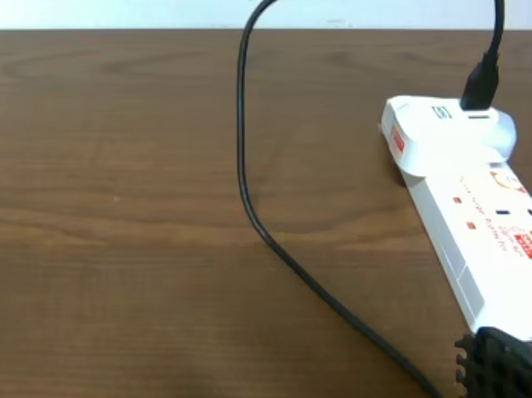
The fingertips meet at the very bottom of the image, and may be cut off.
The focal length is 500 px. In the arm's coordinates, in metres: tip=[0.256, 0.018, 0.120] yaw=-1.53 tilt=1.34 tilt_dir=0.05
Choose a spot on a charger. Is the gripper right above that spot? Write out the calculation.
Charger: pixel (526, 292)
Going straight down, the gripper lands: below the picture
Gap right in the picture: about 0.150 m
Gap up in the picture: about 0.106 m
Picture right, in the arm's axes = (cos(yaw), sin(yaw)) = (cos(-1.53), sin(-1.53)) = (0.041, -0.999)
Picture up, in the arm's axes = (-sin(yaw), cos(yaw)) = (0.999, 0.041)
Move = gap right * picture right + gap up * picture up = 0.150 * (0.041, -0.999) + 0.106 * (0.999, 0.041) = (0.112, -0.146) m
Goal = tip + move = (0.256, 0.018) + (0.112, -0.146) = (0.368, -0.128) m
Distance to move = sqrt(0.112^2 + (-0.146)^2) = 0.184 m
Lined up (within 0.02 m)? 0.184 >= 0.02, so no
